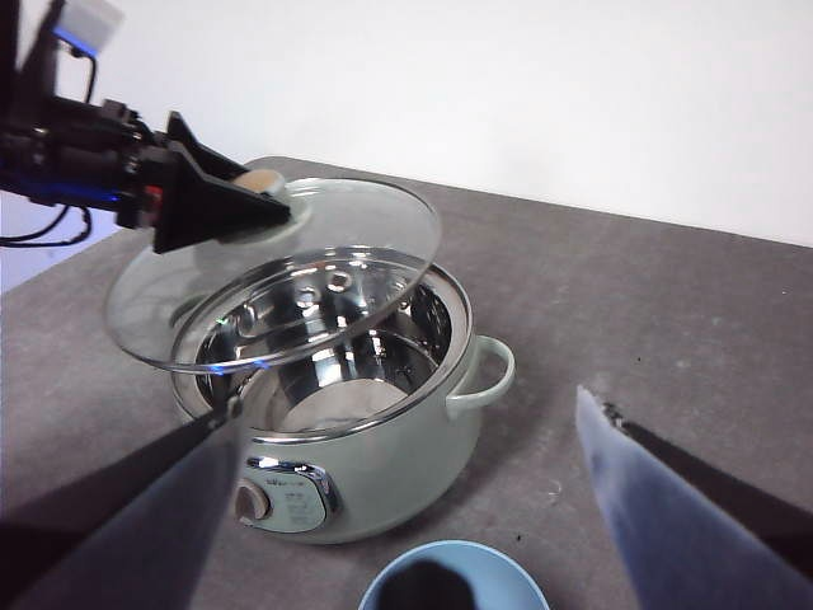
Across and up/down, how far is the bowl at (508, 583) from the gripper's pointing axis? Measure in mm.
60 mm right / 233 mm down.
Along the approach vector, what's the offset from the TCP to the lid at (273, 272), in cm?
34.7 cm.
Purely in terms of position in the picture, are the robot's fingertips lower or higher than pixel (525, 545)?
Higher.
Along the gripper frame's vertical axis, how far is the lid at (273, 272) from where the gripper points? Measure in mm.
79 mm down.
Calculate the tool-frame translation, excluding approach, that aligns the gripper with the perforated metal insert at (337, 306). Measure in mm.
68 mm left / 111 mm down.
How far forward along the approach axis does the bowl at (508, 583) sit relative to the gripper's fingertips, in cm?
16.7 cm.
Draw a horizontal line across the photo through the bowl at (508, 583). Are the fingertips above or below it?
Above.
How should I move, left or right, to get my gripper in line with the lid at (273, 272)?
Left.
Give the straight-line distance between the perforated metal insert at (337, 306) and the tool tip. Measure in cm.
37.1 cm.
